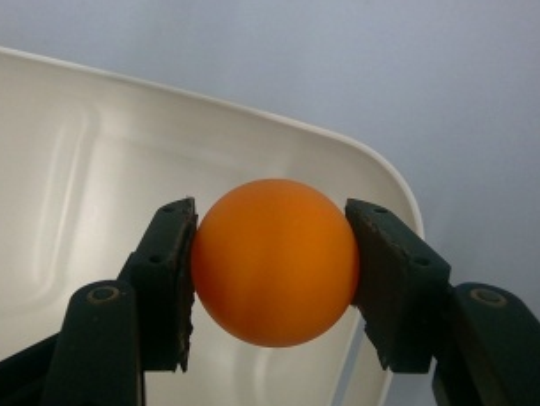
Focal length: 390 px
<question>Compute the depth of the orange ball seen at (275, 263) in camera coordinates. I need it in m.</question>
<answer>0.080m.</answer>
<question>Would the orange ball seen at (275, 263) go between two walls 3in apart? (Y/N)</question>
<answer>Y.</answer>
